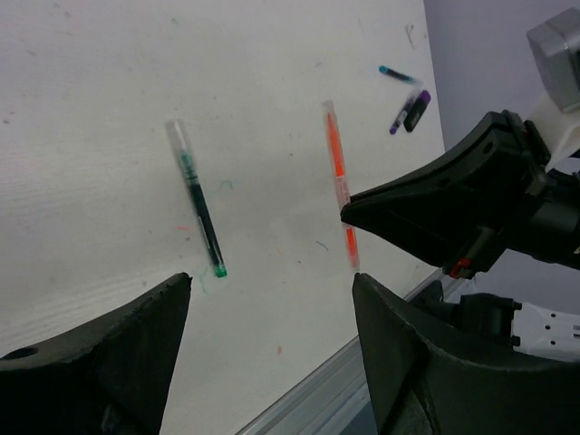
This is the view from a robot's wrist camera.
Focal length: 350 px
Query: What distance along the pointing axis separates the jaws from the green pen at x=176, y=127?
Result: 177 mm
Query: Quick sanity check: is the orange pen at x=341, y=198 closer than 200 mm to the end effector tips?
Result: yep
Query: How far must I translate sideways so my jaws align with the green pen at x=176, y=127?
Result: left: 92 mm
